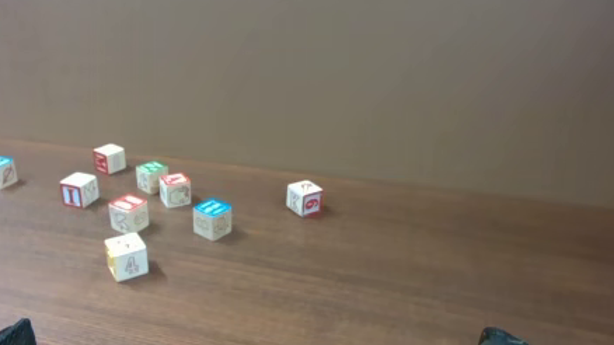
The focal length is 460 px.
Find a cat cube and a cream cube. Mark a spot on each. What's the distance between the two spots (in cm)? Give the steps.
Cat cube: at (80, 192), depth ≈ 52.4 cm
Cream cube: at (304, 192), depth ≈ 51.7 cm
Difference across the image ≈ 25.8 cm
Depth difference = 52.4 - 51.7 = 0.7 cm
Straight-line distance = √(difference across the image² + depth difference²) = √(25.8² + 0.7²) = 25.8 cm
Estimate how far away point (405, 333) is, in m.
0.36
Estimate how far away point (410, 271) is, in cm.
43.2
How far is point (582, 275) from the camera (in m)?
0.43
